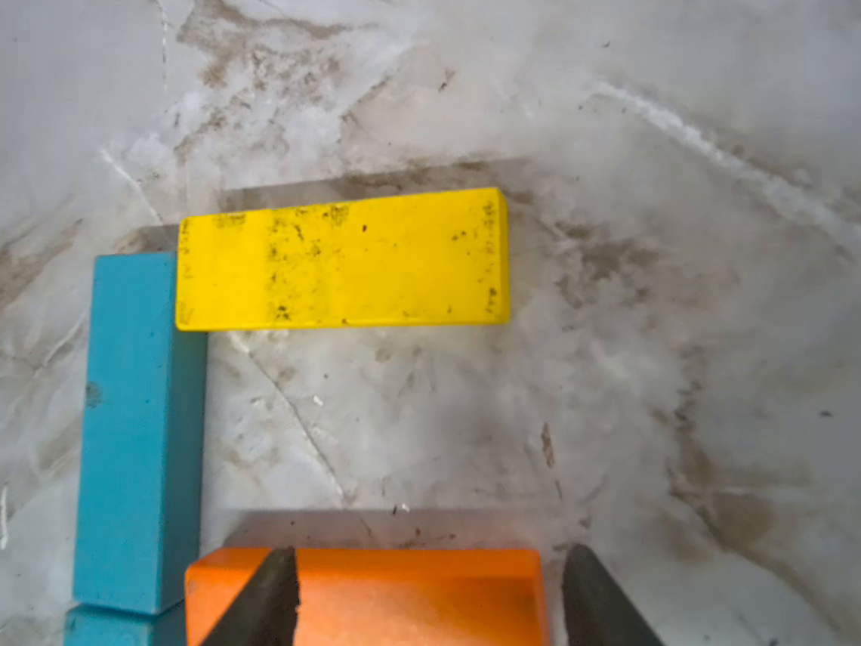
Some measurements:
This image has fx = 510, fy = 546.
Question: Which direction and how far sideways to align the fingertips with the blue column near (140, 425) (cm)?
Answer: Left: 7.9 centimetres

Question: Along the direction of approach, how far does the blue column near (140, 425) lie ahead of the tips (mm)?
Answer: 43 millimetres

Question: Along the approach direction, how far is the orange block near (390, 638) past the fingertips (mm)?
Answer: 6 millimetres

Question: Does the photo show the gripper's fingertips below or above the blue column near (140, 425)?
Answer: Below

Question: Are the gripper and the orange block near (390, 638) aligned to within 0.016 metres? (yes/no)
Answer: No

